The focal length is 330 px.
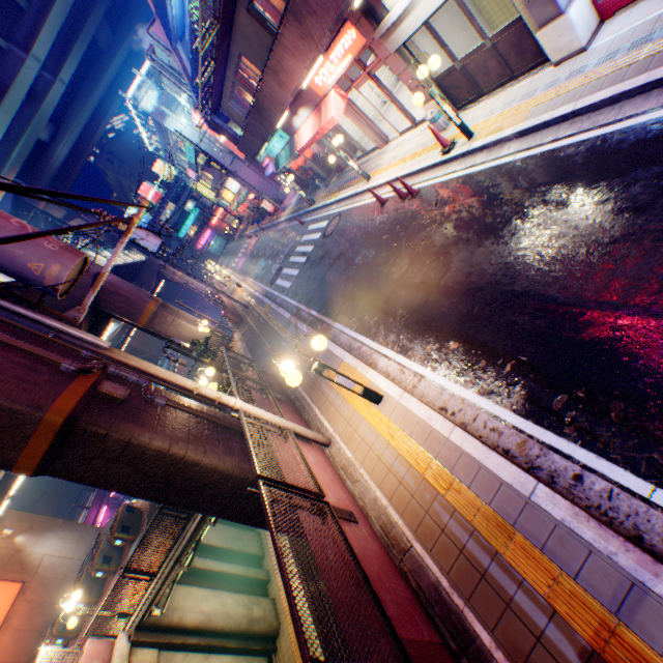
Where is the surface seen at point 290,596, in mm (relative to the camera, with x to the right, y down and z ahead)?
(-358, 2316, 2900)

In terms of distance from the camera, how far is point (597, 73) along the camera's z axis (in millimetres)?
6250

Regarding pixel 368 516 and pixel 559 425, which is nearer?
pixel 559 425

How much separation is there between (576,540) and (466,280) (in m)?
4.64

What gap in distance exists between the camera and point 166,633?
1219cm

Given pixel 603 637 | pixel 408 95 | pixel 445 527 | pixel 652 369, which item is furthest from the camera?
pixel 408 95

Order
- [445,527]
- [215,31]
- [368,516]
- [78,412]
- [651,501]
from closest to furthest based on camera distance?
[651,501] → [445,527] → [368,516] → [78,412] → [215,31]

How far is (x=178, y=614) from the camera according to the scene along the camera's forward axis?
12.6 m

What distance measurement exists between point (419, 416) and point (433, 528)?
1.71 metres

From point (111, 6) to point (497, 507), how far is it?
2406 inches

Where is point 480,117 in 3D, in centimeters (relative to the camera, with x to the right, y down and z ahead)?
(407, -586, 908)

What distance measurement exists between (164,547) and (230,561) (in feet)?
19.5

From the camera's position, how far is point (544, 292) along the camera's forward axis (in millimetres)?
5184

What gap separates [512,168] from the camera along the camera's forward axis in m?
7.27

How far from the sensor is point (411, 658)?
298cm

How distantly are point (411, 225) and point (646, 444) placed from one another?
7686 millimetres

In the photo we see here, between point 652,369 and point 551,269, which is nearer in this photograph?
point 652,369

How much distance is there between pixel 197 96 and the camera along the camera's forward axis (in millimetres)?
18688

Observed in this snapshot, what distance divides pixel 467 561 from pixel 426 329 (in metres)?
4.12

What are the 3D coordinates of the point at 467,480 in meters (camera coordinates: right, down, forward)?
(1.85, 2.02, 4.51)

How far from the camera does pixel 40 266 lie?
4.61 meters

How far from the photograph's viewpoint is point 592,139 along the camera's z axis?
5.88 m

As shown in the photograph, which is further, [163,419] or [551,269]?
[163,419]
